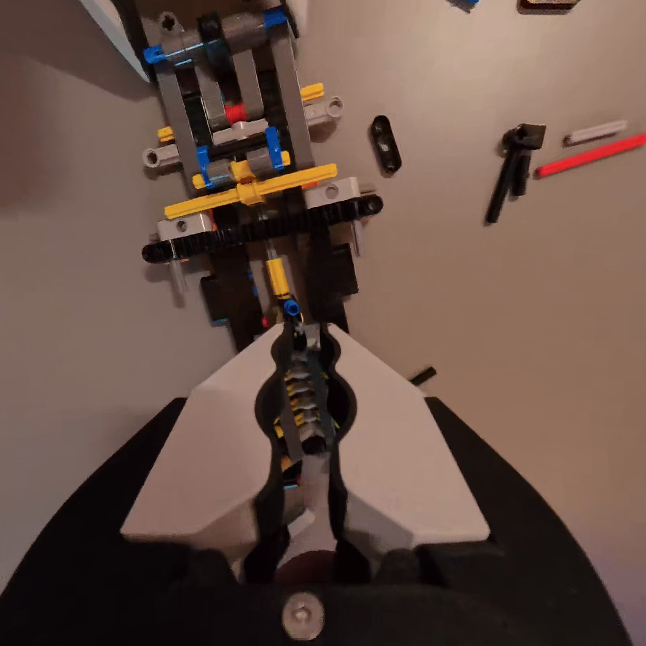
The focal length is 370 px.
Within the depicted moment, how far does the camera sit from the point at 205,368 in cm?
18.9

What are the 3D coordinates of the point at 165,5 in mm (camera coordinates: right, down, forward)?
(-65, -127, 162)

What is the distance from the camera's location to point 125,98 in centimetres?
16.6

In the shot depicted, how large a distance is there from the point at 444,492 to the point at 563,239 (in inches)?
6.49

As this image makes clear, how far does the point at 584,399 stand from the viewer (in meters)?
0.203

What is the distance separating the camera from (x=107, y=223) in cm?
17.5

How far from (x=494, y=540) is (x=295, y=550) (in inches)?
7.48

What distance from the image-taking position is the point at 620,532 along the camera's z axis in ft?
0.720

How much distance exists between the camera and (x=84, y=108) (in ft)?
0.544

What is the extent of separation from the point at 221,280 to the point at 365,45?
115 millimetres

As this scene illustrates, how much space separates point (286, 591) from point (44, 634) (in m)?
0.034

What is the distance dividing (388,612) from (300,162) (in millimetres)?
159

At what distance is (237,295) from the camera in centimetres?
17.6

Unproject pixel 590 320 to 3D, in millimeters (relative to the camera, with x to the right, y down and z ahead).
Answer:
(134, 0, 195)

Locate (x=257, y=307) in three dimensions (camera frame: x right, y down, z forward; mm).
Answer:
(-33, -6, 180)

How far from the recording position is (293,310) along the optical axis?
0.565ft

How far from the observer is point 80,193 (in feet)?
0.563
